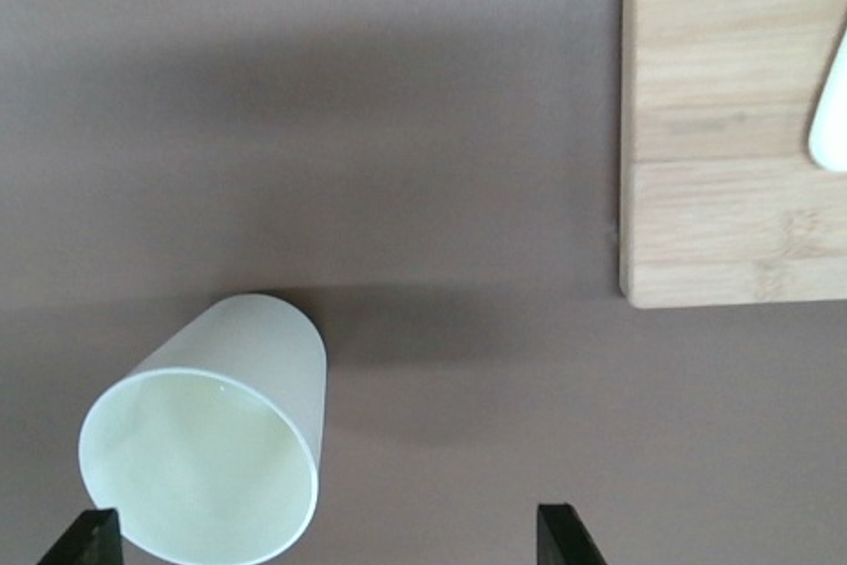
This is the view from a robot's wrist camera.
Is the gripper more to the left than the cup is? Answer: nope
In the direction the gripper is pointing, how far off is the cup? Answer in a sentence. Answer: The forward distance from the fingertips along the approach axis to the cup is 10.3 cm.
